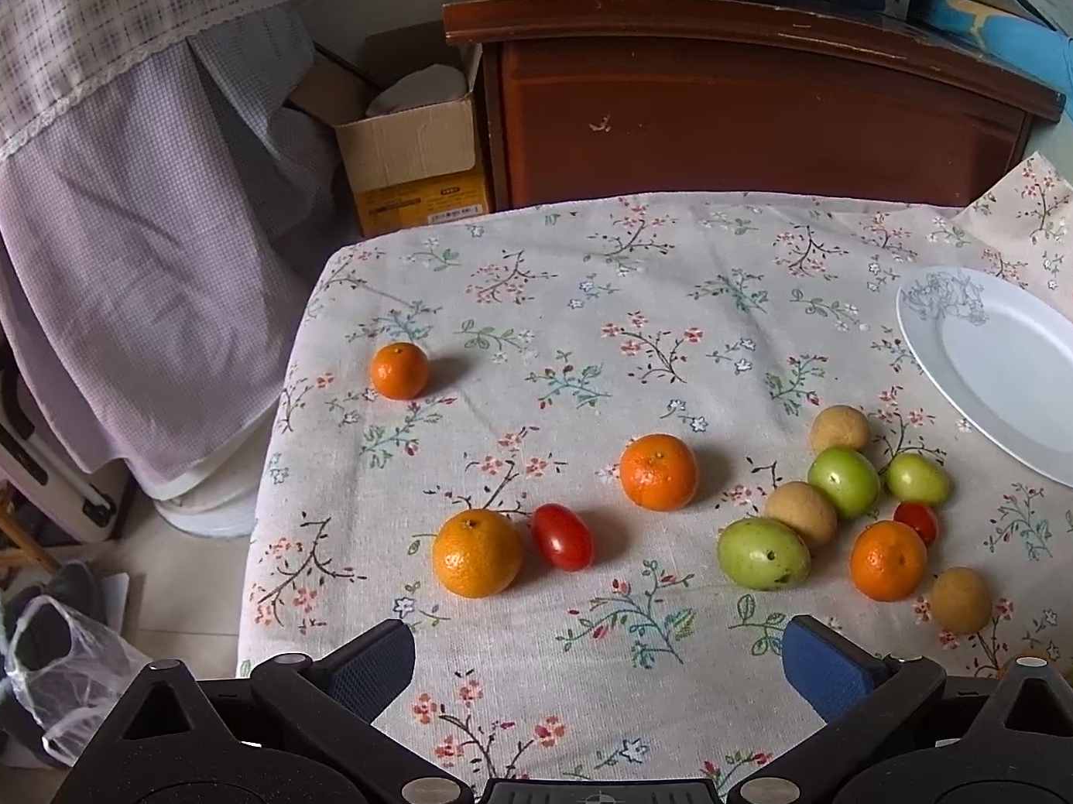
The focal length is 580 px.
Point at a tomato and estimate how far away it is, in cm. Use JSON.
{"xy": [563, 536], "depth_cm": 21.9}
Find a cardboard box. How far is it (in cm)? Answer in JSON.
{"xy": [416, 152], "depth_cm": 43.5}
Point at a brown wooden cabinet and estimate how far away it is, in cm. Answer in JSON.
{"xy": [741, 97], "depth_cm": 32.5}
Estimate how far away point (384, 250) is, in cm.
35.3
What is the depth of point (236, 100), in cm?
31.1
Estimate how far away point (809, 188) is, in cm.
39.4
